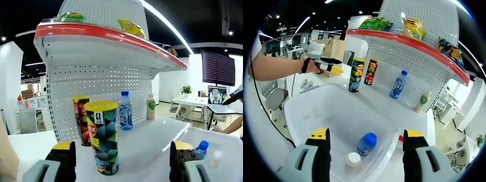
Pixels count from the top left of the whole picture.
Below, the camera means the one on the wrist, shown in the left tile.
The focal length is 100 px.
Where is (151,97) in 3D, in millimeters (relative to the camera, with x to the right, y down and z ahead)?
(196, 43, 604)

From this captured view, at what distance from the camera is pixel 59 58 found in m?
0.279

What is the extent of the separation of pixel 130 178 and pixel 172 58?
0.448m

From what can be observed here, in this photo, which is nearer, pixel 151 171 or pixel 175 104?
pixel 151 171

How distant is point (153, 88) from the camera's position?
14.023 feet

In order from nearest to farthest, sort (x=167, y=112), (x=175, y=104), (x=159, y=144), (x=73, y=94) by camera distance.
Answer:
(x=159, y=144) < (x=73, y=94) < (x=175, y=104) < (x=167, y=112)

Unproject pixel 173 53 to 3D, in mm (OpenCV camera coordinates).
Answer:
(281, -210, 430)

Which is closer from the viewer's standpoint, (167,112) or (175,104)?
(175,104)

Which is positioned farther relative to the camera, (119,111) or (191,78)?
(191,78)

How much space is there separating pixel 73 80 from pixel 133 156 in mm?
412

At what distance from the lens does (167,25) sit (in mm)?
1632

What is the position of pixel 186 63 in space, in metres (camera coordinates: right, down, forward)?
(3.242, -1.450, 3.748)

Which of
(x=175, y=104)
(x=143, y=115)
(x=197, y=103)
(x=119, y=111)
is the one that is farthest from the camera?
(x=175, y=104)

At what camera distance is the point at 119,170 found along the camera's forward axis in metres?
0.207

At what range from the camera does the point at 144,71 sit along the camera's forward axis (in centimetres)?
68.0

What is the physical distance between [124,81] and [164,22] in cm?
201.9

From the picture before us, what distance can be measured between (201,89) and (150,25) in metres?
3.465

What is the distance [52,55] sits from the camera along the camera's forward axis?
0.230m

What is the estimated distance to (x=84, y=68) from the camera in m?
0.430

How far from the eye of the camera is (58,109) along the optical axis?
0.357 meters

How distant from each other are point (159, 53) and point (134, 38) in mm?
114

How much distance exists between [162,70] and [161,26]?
279.3 centimetres

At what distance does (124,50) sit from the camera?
0.274 meters
